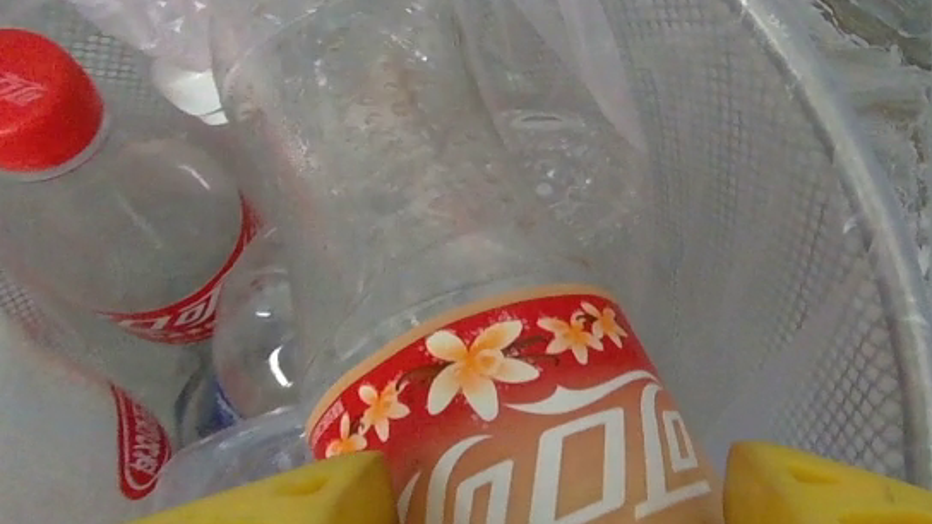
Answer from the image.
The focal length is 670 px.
> Pulling the red cap @ (x=52, y=105) toward the side edge of the photo it's farthest from: left or right?
right
> When a scanner sweeps this picture from top to bottom, does it reach the bottle @ (x=124, y=221) earlier than the red cap @ (x=52, y=105)?
no
